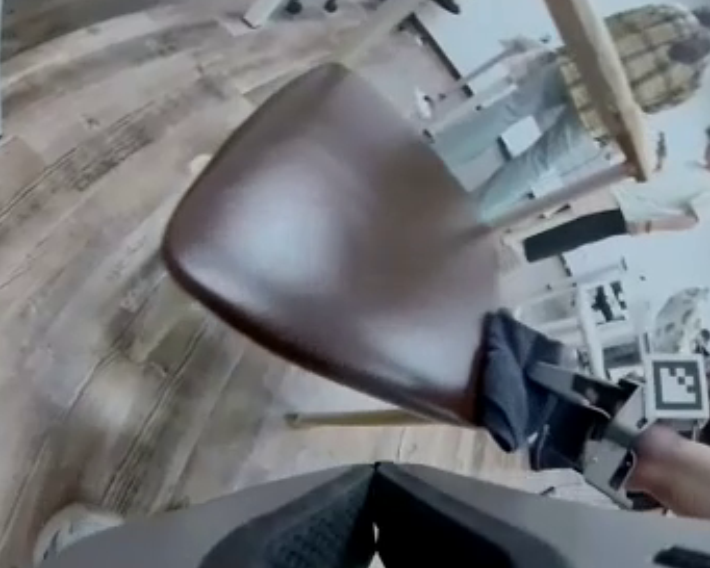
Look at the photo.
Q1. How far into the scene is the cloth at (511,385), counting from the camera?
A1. The camera is 29.5 cm from the cloth at (511,385).

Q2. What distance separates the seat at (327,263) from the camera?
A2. 21.4 cm, roughly.

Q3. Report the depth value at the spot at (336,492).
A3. It's about 8.0 cm away.

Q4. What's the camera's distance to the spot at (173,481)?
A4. Close to 40.6 cm.

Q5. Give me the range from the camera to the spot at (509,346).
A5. 33.8 cm.

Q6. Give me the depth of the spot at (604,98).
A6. Depth: 31.6 cm.

